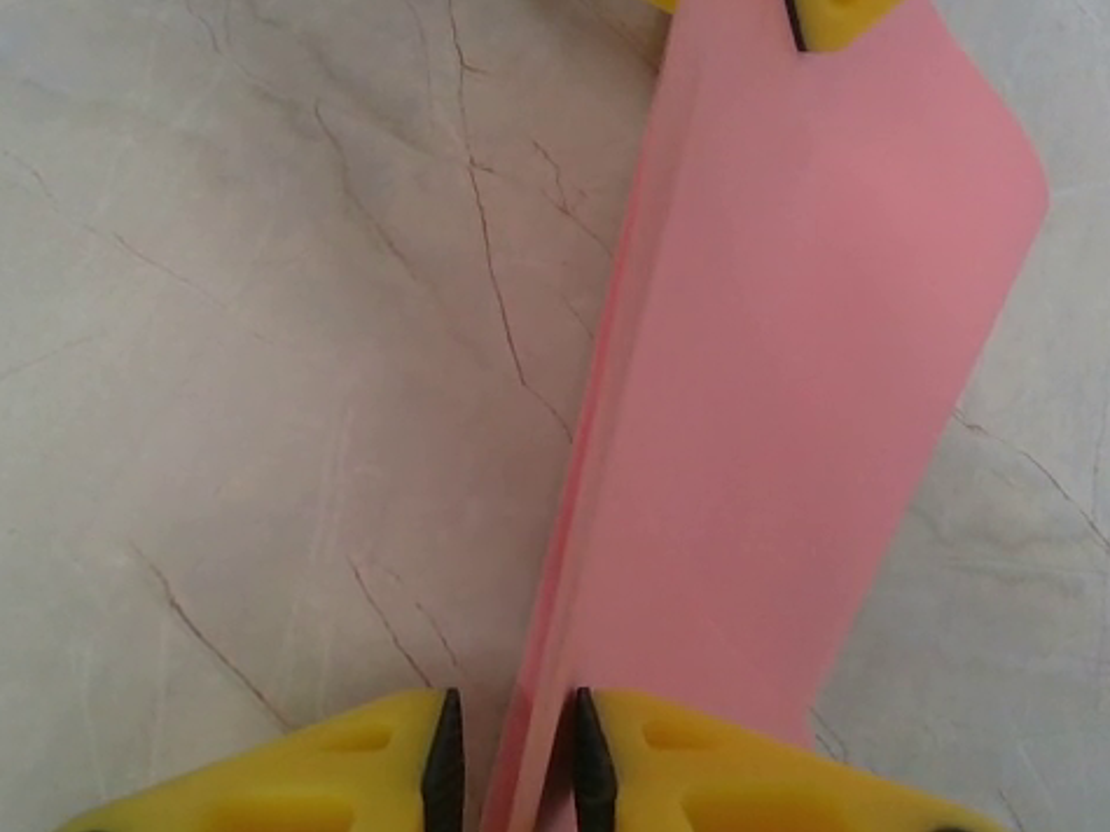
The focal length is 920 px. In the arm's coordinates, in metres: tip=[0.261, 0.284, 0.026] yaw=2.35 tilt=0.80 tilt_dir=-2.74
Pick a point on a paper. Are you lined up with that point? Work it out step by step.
Paper: pixel (798, 365)
Going straight down, the gripper lands at: (507, 734)
Gap right in the picture ≈ 0.046 m
Gap up in the picture ≈ 0.047 m
Picture right, in the arm's axes = (cos(yaw), sin(yaw)) = (cos(2.35), sin(2.35)) = (-0.703, 0.711)
Picture up, in the arm's axes = (-sin(yaw), cos(yaw)) = (-0.711, -0.703)
Move = gap right · picture right + gap up · picture up = 0.046 · (-0.703, 0.711) + 0.047 · (-0.711, -0.703) = (-0.066, 0.000) m
Goal = tip + move = (0.261, 0.284) + (-0.066, 0.000) = (0.195, 0.284) m
Length of the move = √((-0.066)² + 0.000²) = 0.066 m
Lined up (within 0.02 m)? 0.066 ≥ 0.02, so no
